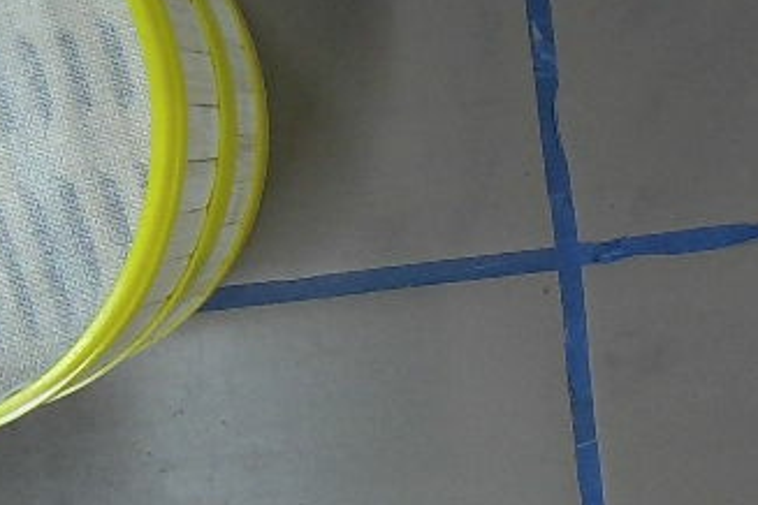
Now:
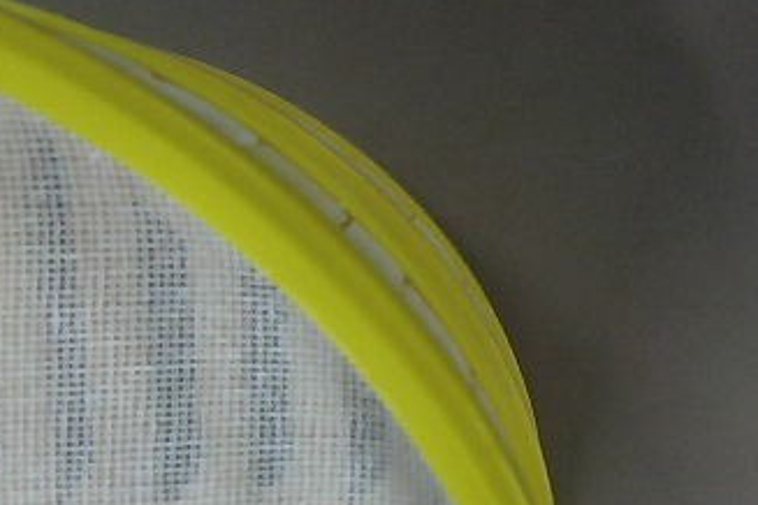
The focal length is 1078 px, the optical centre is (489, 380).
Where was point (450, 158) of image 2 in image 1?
out of view
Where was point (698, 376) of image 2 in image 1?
[324, 58]
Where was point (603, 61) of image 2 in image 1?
out of view
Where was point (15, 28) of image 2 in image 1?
out of view
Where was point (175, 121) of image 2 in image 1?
out of view
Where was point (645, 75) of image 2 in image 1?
out of view
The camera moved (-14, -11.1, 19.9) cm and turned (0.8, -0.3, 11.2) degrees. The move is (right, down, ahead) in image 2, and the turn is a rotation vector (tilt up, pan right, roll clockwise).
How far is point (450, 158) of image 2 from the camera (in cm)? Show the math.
In image 1: out of view, so can't triangulate
Depth by eye ≈ 24.2 cm
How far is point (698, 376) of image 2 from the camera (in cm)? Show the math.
In image 1: (324, 58)
Lens distortion: small
With the camera's turn undone = (324, 58) rotated by (-0.8, 0.3, -11.2) degrees = (273, 112)
Parallax in x = 273 − 698 = -425 px
Pixels from centre = 273 − 489 = -216 px
Depth = (focal length × move right − pixels from centre × move ahead) / parallax = (1078 × (-14) − (-216) × 19.9) / (-425) = (-15092 − (-4298.4)) / (-425) = -10793.6 / (-425) = 25.4 cm
